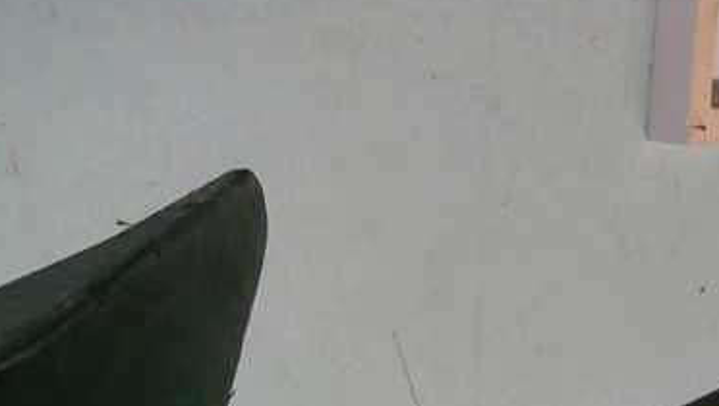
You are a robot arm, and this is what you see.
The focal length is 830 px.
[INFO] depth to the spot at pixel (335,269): 264 mm.
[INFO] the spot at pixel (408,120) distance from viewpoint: 268 mm.
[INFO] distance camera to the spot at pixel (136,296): 108 mm.
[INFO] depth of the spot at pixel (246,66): 236 mm.
